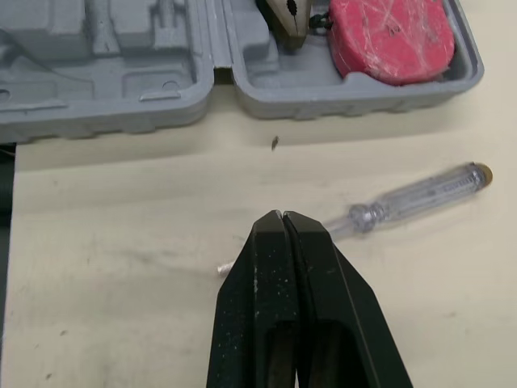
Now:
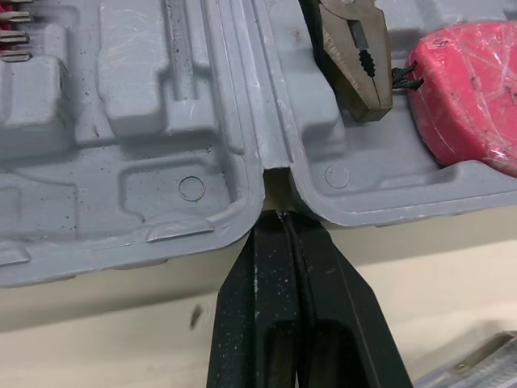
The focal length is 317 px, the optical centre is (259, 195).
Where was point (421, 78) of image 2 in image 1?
[332, 20]
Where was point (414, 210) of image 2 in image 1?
[311, 95]
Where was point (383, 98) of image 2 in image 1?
[300, 29]
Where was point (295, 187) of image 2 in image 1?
[235, 81]
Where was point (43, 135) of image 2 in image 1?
[73, 43]
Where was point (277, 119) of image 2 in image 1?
[226, 38]
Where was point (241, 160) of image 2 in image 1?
[199, 60]
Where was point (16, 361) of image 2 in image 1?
[55, 188]
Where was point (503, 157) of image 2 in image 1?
[376, 68]
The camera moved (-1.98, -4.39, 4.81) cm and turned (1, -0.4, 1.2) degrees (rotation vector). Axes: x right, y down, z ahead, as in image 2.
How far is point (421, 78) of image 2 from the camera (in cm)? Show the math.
In image 1: (332, 20)
Lens distortion: small
Corrected for the turn = (332, 20) rotated by (-1, 0.4, -1.2) degrees = (330, 25)
Disparity in x = 330 - 421 = -91 px
Pixels from centre = 330 - 259 = 71 px
Depth = (focal length · move right - pixels from centre · move ahead) / disparity = (317 · (-1.98) - 71 · 4.81) / (-91) = (-627.66 - 341.51) / (-91) = -969.17 / (-91) = 10.7 cm
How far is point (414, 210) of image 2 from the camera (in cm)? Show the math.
In image 1: (311, 95)
Lens distortion: small
Corrected for the turn = (311, 95) rotated by (-1, 0.4, -1.2) degrees = (311, 100)
Disparity in y = 100 - 210 = -110 px
Pixels from centre = 100 - 195 = -95 px
Depth = (focal length · move down - pixels from centre · move ahead) / disparity = (317 · (-4.39) - (-95) · 4.81) / (-110) = (-1391.63 - (-456.95)) / (-110) = -934.68 / (-110) = 8.5 cm
